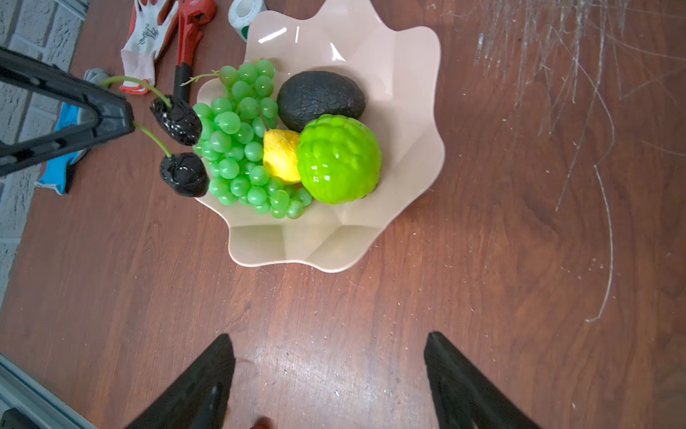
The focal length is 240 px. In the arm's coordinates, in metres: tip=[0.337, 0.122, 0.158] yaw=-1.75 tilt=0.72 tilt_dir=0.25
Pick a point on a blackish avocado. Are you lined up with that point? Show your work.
Blackish avocado: at (315, 93)
Spot straight below the gripper: (380, 291)
Gap right in the image ≈ -0.045 m
Gap up in the image ≈ 0.173 m
Image right, in the arm's axes = (cos(yaw), sin(yaw)) = (cos(-1.75), sin(-1.75)) = (-0.178, -0.984)
Image up, in the arm's axes = (-sin(yaw), cos(yaw)) = (0.984, -0.178)
Move = gap right × image right + gap up × image up = -0.045 × (-0.178, -0.984) + 0.173 × (0.984, -0.178) = (0.178, 0.013) m
New position = tip + move = (0.337, 0.122) + (0.178, 0.013) = (0.515, 0.135) m
Distance to move = √(0.178² + 0.013²) = 0.178 m
Lined up (within 0.02 m)? 0.178 ≥ 0.02, so no
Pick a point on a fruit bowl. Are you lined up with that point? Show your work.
Fruit bowl: at (344, 42)
Spot straight below the gripper: (380, 291)
Gap right in the image ≈ -0.021 m
Gap up in the image ≈ 0.233 m
Image right, in the arm's axes = (cos(yaw), sin(yaw)) = (cos(-1.75), sin(-1.75)) = (-0.178, -0.984)
Image up, in the arm's axes = (-sin(yaw), cos(yaw)) = (0.984, -0.178)
Move = gap right × image right + gap up × image up = -0.021 × (-0.178, -0.984) + 0.233 × (0.984, -0.178) = (0.233, -0.021) m
New position = tip + move = (0.337, 0.122) + (0.233, -0.021) = (0.570, 0.101) m
Distance to move = √(0.233² + (-0.021)²) = 0.234 m
Lined up (within 0.02 m)? 0.234 ≥ 0.02, so no
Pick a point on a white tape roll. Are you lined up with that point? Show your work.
White tape roll: at (241, 14)
Spot straight below the gripper: (380, 291)
Gap right in the image ≈ -0.165 m
Gap up in the image ≈ 0.330 m
Image right, in the arm's axes = (cos(yaw), sin(yaw)) = (cos(-1.75), sin(-1.75)) = (-0.178, -0.984)
Image up, in the arm's axes = (-sin(yaw), cos(yaw)) = (0.984, -0.178)
Move = gap right × image right + gap up × image up = -0.165 × (-0.178, -0.984) + 0.330 × (0.984, -0.178) = (0.354, 0.104) m
New position = tip + move = (0.337, 0.122) + (0.354, 0.104) = (0.691, 0.226) m
Distance to move = √(0.354² + 0.104²) = 0.369 m
Lined up (within 0.02 m)? 0.369 ≥ 0.02, so no
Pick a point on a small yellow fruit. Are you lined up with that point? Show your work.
Small yellow fruit: at (279, 159)
Spot straight below the gripper: (380, 291)
Gap right in the image ≈ -0.085 m
Gap up in the image ≈ 0.119 m
Image right, in the arm's axes = (cos(yaw), sin(yaw)) = (cos(-1.75), sin(-1.75)) = (-0.178, -0.984)
Image up, in the arm's axes = (-sin(yaw), cos(yaw)) = (0.984, -0.178)
Move = gap right × image right + gap up × image up = -0.085 × (-0.178, -0.984) + 0.119 × (0.984, -0.178) = (0.132, 0.062) m
New position = tip + move = (0.337, 0.122) + (0.132, 0.062) = (0.469, 0.184) m
Distance to move = √(0.132² + 0.062²) = 0.146 m
Lined up (within 0.02 m)? 0.146 ≥ 0.02, so no
